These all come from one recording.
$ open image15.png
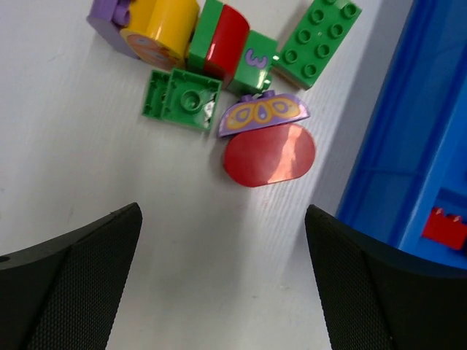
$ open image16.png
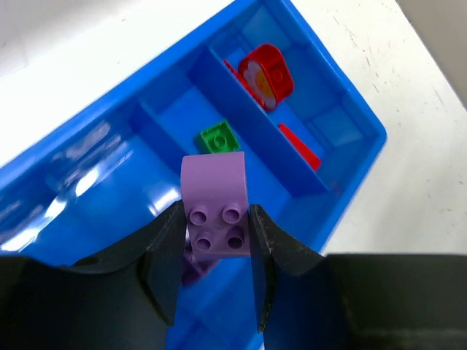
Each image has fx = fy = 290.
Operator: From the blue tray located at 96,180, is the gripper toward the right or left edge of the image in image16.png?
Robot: right
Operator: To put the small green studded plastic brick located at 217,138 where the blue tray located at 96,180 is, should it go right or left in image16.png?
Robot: left
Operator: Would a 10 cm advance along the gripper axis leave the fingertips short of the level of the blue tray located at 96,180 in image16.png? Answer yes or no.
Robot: no
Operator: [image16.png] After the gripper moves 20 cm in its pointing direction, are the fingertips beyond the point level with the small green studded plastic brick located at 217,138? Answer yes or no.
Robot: yes
